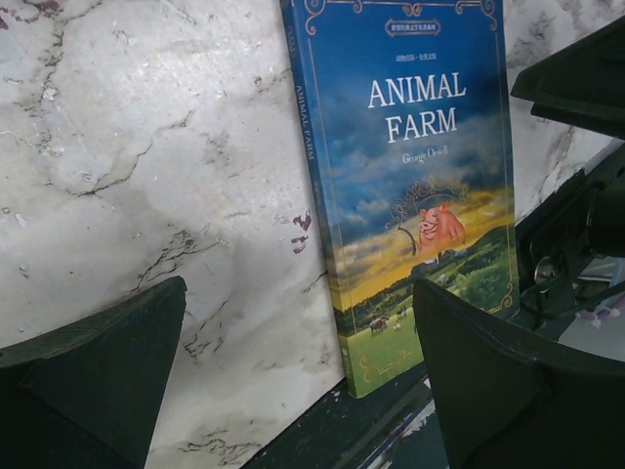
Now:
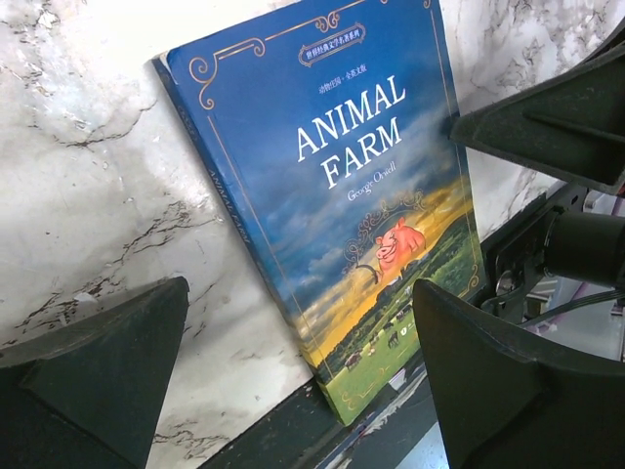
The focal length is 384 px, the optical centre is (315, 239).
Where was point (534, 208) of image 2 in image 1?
[571, 187]
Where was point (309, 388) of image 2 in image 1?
[337, 393]
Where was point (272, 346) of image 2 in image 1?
[293, 355]
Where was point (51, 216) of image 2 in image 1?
[72, 257]
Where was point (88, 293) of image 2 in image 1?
hidden
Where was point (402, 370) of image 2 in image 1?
hidden
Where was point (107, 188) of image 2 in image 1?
[117, 227]
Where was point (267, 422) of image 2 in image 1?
[297, 428]
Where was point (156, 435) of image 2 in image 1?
[190, 444]
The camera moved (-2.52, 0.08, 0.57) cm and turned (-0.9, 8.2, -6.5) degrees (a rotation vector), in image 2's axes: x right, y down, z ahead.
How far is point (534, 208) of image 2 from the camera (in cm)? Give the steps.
Same point in image 1: (571, 187)
Lens distortion: small
Corrected for the turn = (571, 187) rotated by (0.9, -8.2, 6.5) degrees = (503, 209)
Disparity in x = 503 − 534 = -31 px
Pixels from centre = 503 − 315 = 188 px
Depth = (focal length × move right − pixels from centre × move ahead) / disparity = (384 × (-2.52) − 188 × 0.57) / (-31) = (-967.68 − 107.16) / (-31) = -1074.84 / (-31) = 34.7 cm
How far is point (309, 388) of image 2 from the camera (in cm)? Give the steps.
Same point in image 1: (337, 393)
Lens distortion: small
Corrected for the turn = (337, 393) rotated by (0.9, -8.2, 6.5) degrees = (265, 385)
Disparity in x = 265 − 309 = -44 px
Pixels from centre = 265 − 315 = -50 px
Depth = (focal length × move right − pixels from centre × move ahead) / disparity = (384 × (-2.52) − (-50) × 0.57) / (-44) = (-967.68 − (-28.5)) / (-44) = -939.18 / (-44) = 21.3 cm
